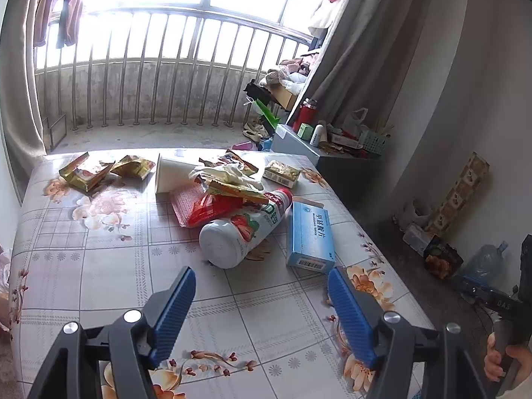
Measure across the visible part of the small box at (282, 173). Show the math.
True span ≈ 7.6 cm
Opposite edges: (266, 166), (297, 180)
Span in pixels = √((297 − 266)² + (180 − 166)²) = 34 px
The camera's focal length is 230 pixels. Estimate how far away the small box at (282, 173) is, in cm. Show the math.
Depth = focal length × true span / span in pixels = 230 × 7.6 / 34 = 51.4 cm
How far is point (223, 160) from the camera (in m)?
0.489
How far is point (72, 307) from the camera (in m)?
0.188
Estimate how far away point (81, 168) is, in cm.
34.7
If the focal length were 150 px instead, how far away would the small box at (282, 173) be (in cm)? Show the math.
Depth = focal length × true span / span in pixels = 150 × 7.6 / 34 = 33.5 cm
